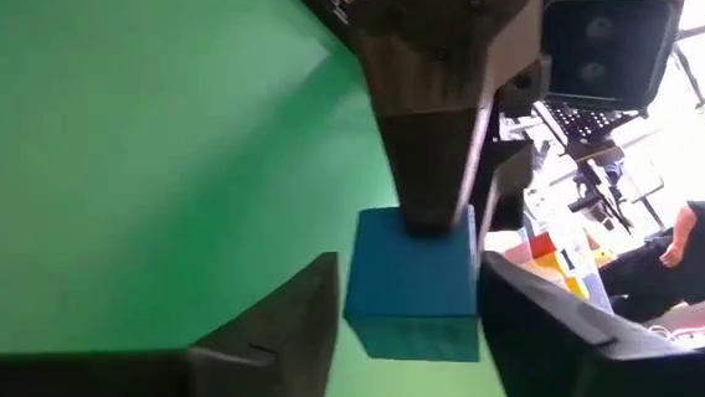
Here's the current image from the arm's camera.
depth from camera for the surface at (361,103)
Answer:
16.6 inches
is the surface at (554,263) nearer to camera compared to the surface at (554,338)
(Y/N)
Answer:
N
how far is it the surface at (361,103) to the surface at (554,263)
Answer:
11.2 inches
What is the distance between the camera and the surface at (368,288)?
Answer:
3.6 inches
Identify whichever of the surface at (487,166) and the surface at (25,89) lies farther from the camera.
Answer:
the surface at (25,89)
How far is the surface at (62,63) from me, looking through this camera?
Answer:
8.0 inches
